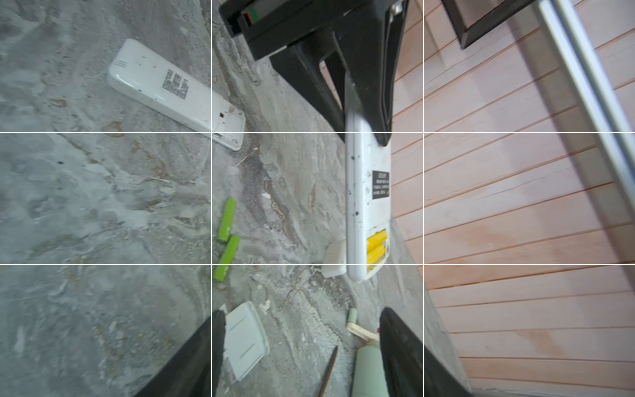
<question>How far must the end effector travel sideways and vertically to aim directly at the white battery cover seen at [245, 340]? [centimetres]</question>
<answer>left 4.8 and down 11.2</answer>
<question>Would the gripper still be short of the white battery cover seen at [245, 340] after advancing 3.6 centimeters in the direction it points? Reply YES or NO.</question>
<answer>YES</answer>
